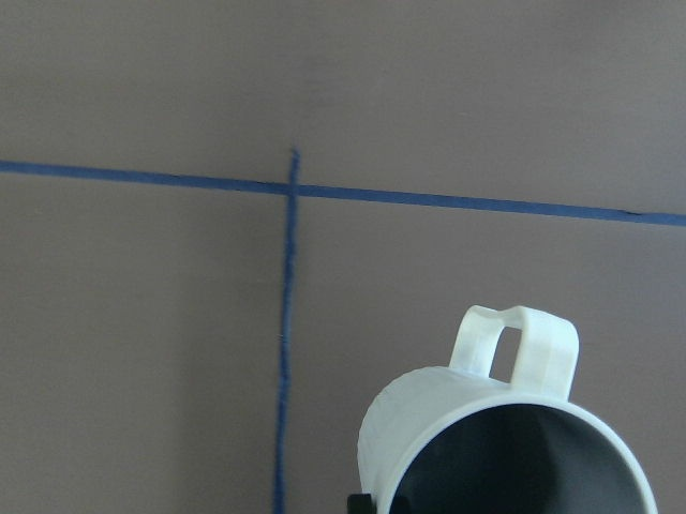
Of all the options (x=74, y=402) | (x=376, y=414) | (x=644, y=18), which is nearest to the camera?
(x=376, y=414)

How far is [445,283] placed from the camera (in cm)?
43.5

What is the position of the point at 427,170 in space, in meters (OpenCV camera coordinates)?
(0.074, -0.079, 0.440)

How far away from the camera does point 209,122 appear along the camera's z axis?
435 millimetres

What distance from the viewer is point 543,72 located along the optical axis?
0.450 m

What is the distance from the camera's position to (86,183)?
42.8 cm

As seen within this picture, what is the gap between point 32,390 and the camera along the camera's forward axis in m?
0.416

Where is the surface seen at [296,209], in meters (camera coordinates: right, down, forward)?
(-0.041, -0.044, 0.433)

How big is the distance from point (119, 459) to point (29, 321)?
0.457 ft

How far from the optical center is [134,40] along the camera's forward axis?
1.431 ft

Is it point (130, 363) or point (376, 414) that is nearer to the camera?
point (376, 414)

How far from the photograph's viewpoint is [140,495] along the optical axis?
1.360 feet

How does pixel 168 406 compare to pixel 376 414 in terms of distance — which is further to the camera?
pixel 168 406

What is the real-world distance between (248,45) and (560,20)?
0.930 ft

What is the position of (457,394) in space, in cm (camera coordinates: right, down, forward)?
(4.1, 4.9, 18.2)

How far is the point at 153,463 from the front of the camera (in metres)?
0.416

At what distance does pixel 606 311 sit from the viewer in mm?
440

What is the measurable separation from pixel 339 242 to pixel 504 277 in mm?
148

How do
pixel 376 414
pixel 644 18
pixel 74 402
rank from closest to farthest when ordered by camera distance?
pixel 376 414 → pixel 74 402 → pixel 644 18

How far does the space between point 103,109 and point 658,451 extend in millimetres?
569

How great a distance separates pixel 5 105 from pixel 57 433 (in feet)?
0.933

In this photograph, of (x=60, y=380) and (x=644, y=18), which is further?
(x=644, y=18)

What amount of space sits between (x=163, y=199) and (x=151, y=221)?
0.069 feet
